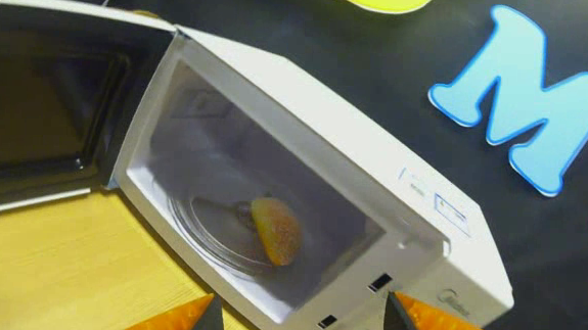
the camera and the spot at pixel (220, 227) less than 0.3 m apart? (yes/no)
no
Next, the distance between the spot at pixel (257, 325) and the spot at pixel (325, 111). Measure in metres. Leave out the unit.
0.280
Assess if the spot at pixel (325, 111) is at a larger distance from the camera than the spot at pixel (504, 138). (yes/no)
no
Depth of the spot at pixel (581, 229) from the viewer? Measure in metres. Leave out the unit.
0.484
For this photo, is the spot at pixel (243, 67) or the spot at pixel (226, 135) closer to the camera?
spot at pixel (243, 67)
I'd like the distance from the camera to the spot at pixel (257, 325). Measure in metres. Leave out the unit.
0.323
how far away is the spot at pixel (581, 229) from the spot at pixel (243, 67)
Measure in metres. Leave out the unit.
0.737
